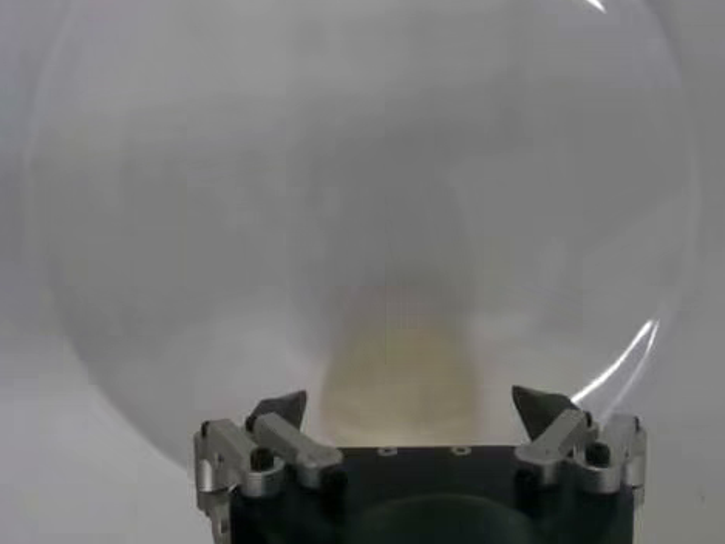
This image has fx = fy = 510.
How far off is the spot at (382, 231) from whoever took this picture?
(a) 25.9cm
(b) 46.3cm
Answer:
(a) 25.9cm
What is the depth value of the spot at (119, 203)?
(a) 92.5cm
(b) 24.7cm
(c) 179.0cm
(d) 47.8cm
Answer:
(b) 24.7cm
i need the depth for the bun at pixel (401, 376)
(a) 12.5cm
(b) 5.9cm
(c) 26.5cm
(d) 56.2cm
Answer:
(c) 26.5cm
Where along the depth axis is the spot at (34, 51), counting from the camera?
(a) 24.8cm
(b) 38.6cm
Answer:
(a) 24.8cm
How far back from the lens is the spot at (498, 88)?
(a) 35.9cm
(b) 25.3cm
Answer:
(b) 25.3cm
